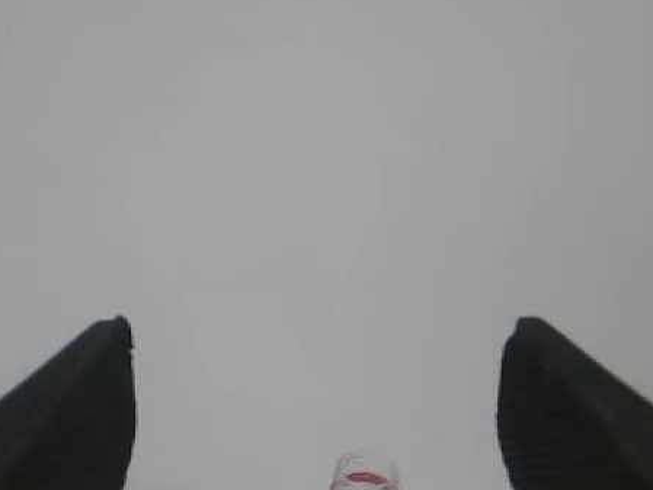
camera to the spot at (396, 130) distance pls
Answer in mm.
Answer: It's roughly 526 millimetres from the lens.
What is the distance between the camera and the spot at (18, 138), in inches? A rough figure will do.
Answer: Somewhere near 22 inches.
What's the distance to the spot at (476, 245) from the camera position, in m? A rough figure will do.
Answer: 0.55 metres from the camera.
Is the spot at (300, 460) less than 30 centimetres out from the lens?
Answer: no
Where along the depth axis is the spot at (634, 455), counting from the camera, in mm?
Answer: Depth: 78 millimetres.
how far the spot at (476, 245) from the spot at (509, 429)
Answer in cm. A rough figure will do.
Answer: It comes to 45 centimetres.
